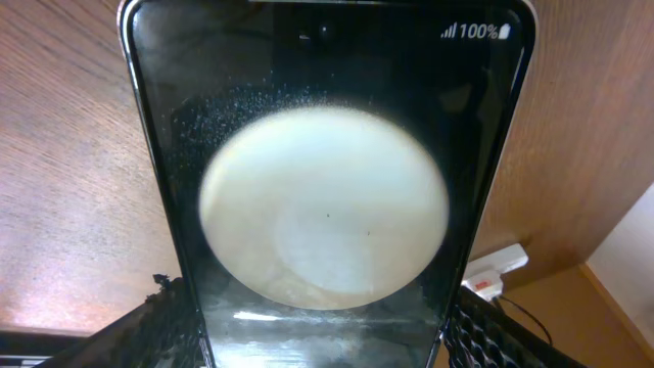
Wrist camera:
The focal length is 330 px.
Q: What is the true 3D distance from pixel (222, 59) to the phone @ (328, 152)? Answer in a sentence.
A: distance from pixel (222, 59) to the phone @ (328, 152) is roughly 27 millimeters
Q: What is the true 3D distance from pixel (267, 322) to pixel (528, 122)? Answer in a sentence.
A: distance from pixel (267, 322) to pixel (528, 122) is roughly 272 millimeters
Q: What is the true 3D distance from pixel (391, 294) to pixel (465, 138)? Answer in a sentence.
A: distance from pixel (391, 294) to pixel (465, 138) is roughly 46 millimeters
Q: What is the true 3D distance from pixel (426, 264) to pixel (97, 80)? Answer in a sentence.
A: distance from pixel (426, 264) to pixel (97, 80) is roughly 168 millimeters
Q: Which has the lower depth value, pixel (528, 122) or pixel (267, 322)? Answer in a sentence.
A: For pixel (528, 122) versus pixel (267, 322), closer to the camera is pixel (267, 322).
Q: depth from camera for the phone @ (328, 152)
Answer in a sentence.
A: The phone @ (328, 152) is at a depth of 71 millimeters.
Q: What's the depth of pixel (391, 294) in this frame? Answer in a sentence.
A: The distance between the camera and pixel (391, 294) comes out to 89 millimeters.
